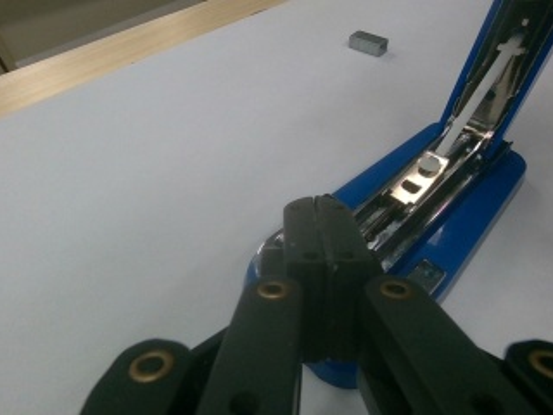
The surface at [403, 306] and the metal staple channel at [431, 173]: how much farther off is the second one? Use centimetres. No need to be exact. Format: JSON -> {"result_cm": 7}
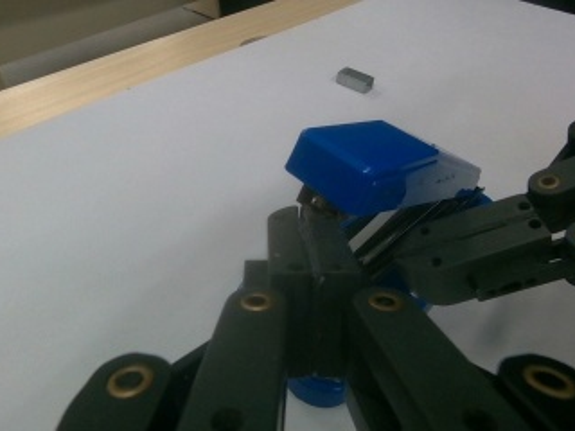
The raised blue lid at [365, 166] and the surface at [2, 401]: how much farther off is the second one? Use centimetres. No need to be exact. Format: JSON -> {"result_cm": 4}
